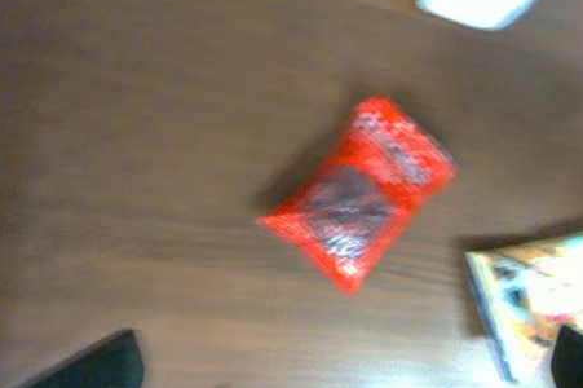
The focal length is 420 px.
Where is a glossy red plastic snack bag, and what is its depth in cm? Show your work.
Position in the image: (388, 167)
Edges: (308, 255), (417, 127)
Span in pixels = sqrt((417 - 308)**2 + (255 - 127)**2) = 168 px
True span ~ 16.2 cm
Distance from the camera = focal length * true span / span in pixels = 420 * 16.2 / 168 = 40.5 cm
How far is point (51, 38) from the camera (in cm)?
34.9
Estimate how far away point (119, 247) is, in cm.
36.7
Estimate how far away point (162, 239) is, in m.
0.377
